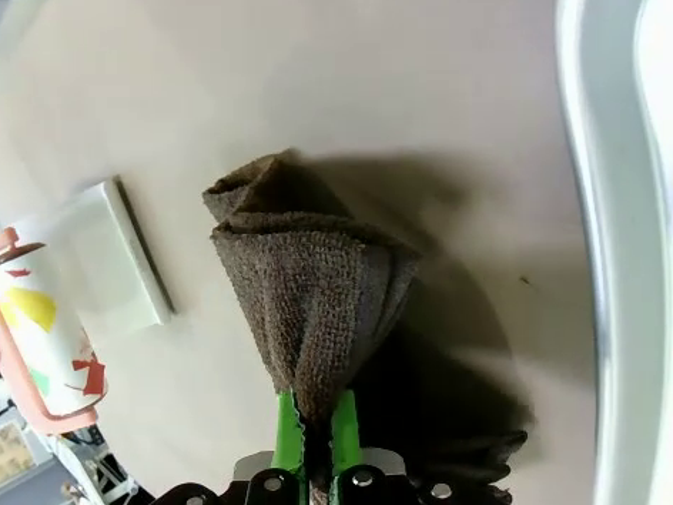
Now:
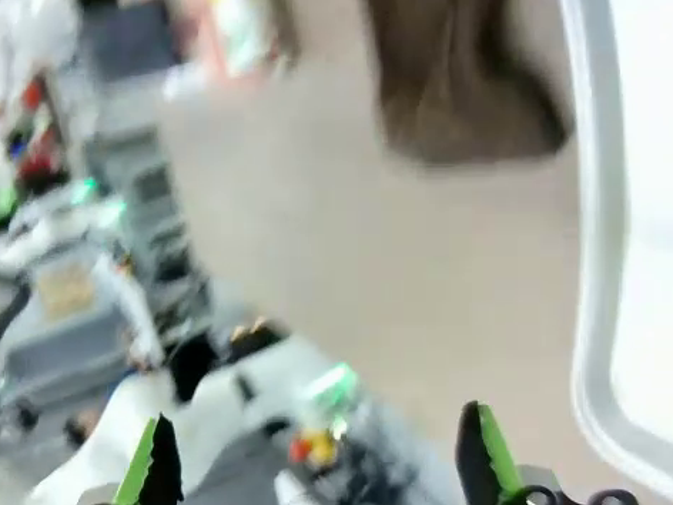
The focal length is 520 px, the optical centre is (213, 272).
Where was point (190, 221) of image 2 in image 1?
[101, 434]
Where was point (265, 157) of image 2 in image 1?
[162, 409]
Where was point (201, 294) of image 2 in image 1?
hidden
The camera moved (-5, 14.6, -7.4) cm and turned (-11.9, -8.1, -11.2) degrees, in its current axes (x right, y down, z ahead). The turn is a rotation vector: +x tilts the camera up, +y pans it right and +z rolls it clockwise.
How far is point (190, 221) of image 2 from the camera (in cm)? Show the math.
Same point in image 1: (101, 434)
Lens distortion: too large to triangulate
Estimated depth ~ 89.7 cm
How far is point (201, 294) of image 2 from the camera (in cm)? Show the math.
Same point in image 1: hidden, so can't triangulate
Estimated depth ~ 255.8 cm
